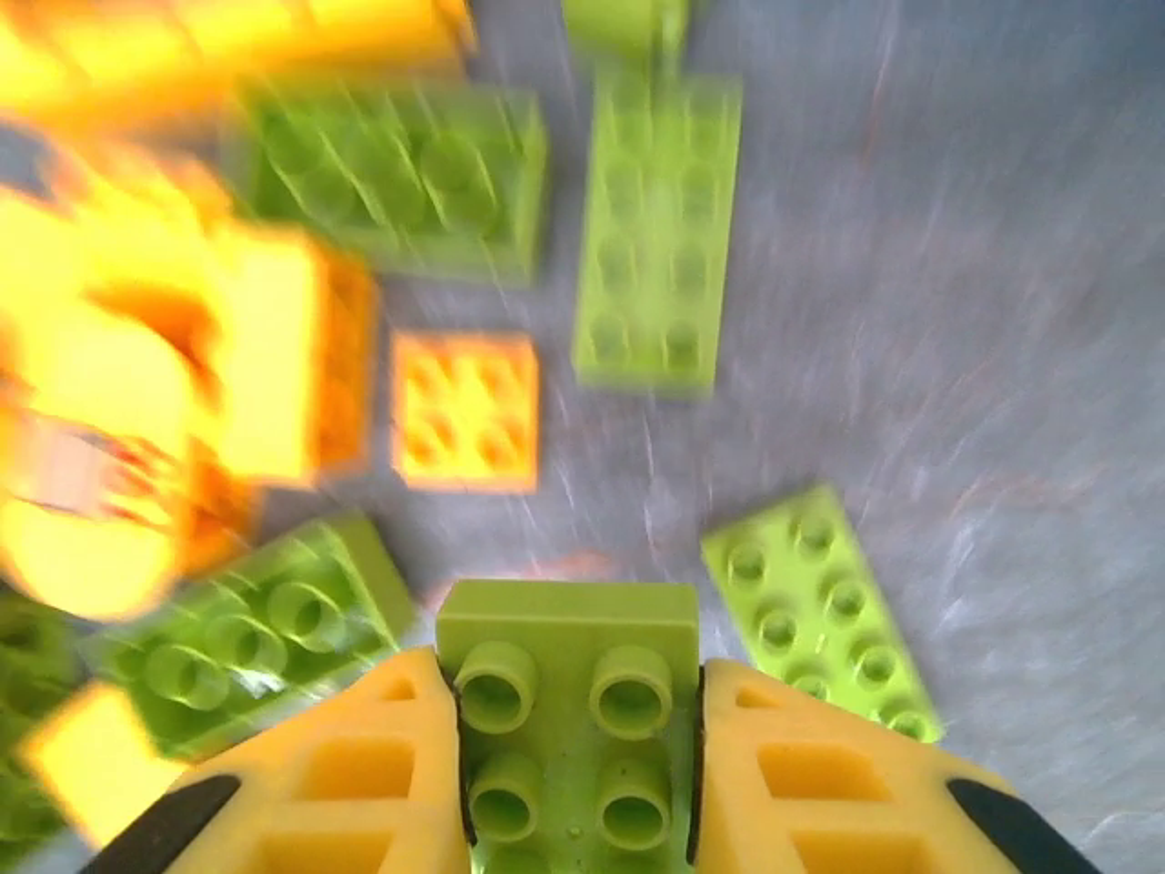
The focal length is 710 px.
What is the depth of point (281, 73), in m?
0.15
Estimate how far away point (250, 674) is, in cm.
15.8
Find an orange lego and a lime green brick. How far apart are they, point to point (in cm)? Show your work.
Orange lego: pixel (463, 386), depth ~ 16.1 cm
Lime green brick: pixel (665, 144), depth ~ 15.5 cm
Gap in the image plane ~ 6.9 cm
Depth gap = 16.1 - 15.5 = 0.6 cm
Straight-line distance = sqrt(gap in the image plane**2 + depth gap**2) = sqrt(6.9**2 + 0.6**2) = 6.9 cm
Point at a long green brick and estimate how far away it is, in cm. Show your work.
Location: (423, 177)
Opposite edges: (233, 159), (543, 189)
Span in the image = sqrt((543 - 233)**2 + (189 - 159)**2) = 311 px
Actual span ~ 6.5 cm
Distance from the camera = focal length * actual span / span in the image = 710 * 6.5 / 311 = 14.8 cm
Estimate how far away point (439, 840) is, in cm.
5.4
